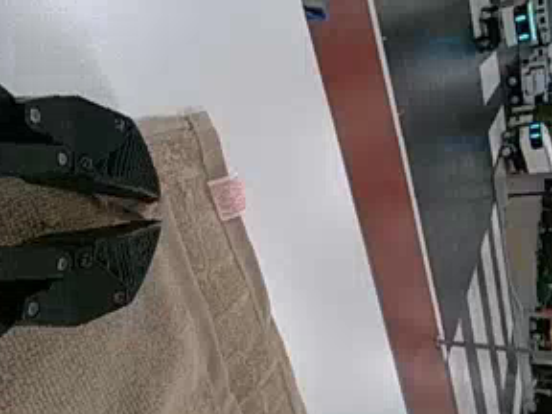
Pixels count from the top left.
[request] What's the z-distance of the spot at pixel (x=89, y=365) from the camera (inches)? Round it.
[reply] 8 inches
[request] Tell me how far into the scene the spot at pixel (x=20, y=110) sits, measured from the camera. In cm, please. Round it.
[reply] 13 centimetres
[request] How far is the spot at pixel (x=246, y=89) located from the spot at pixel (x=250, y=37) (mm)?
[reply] 41 millimetres
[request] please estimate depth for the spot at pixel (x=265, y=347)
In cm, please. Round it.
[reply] 29 centimetres
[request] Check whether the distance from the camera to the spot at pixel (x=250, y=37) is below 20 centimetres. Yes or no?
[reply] no
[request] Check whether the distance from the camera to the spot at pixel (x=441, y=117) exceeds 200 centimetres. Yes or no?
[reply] yes
